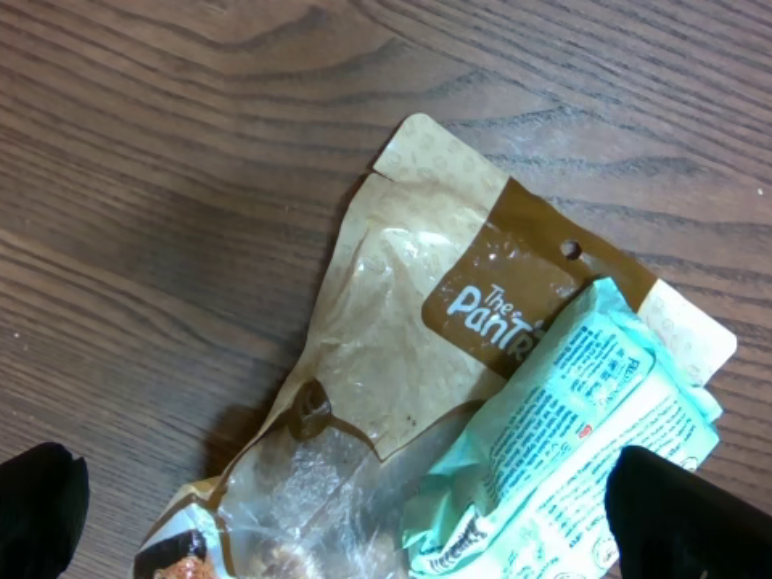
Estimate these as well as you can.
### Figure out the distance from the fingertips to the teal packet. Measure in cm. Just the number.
10.6

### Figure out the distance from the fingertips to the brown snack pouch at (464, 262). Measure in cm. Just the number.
10.9

